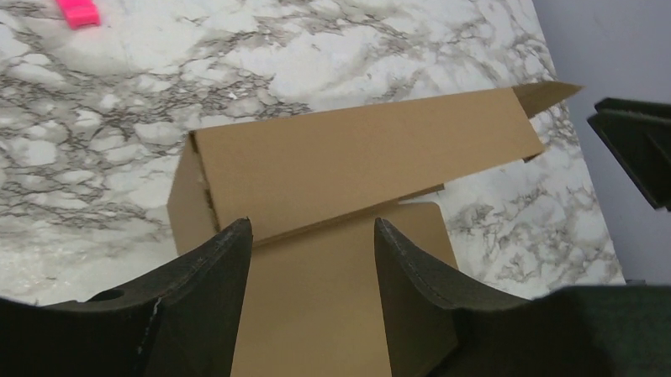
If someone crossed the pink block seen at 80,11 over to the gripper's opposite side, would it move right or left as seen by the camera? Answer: right
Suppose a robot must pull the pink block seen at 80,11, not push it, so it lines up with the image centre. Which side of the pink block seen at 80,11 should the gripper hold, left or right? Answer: right
